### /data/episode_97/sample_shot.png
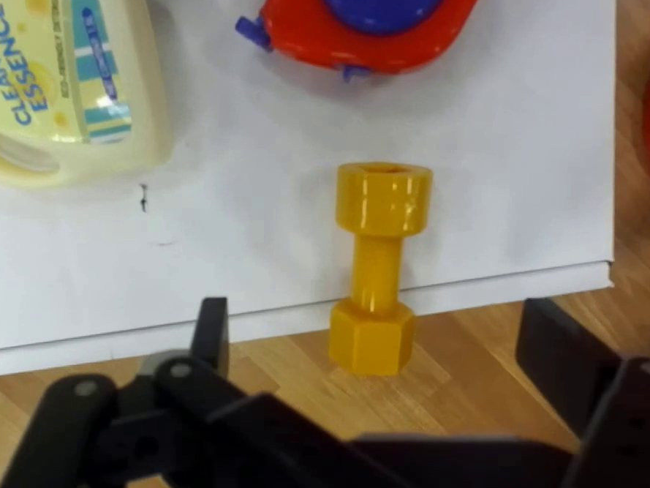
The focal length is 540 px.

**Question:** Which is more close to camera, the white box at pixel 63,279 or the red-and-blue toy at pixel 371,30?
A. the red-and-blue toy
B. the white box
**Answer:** A

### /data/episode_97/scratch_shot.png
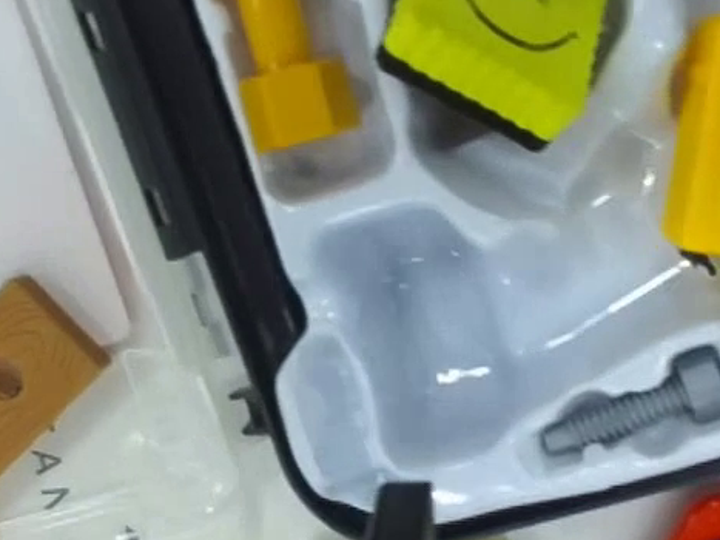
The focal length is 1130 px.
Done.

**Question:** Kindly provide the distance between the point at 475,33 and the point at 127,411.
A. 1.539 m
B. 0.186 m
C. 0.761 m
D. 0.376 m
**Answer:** B

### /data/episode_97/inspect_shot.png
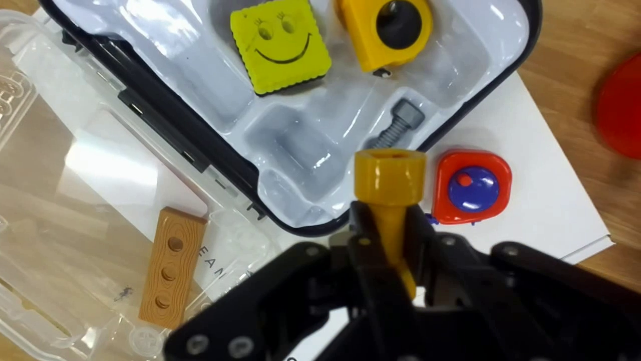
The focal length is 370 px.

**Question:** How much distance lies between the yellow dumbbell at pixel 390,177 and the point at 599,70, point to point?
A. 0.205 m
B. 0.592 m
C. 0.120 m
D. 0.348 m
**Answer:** D

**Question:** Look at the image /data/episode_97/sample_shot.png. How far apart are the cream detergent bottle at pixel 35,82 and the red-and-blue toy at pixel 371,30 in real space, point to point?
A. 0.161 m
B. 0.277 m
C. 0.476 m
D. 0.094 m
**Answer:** D

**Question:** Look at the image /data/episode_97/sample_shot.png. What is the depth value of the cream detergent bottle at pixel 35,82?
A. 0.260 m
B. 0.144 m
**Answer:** B

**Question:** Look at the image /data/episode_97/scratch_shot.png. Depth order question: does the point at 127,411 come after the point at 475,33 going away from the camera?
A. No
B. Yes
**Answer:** B

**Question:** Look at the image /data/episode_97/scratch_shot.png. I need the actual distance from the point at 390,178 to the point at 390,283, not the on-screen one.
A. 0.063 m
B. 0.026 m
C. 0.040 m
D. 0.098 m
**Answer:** C

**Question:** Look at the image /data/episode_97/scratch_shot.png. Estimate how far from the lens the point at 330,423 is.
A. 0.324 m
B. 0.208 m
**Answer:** A

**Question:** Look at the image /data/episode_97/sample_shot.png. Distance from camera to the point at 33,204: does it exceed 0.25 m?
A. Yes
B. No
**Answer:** B

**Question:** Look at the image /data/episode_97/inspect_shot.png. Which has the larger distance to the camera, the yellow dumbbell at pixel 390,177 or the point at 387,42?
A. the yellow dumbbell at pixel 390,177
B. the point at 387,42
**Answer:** B

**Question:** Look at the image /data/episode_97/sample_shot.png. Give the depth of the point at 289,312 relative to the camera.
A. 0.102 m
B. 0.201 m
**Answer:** B

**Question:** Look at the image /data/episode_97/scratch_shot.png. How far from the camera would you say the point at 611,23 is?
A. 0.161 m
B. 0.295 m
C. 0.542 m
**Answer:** B

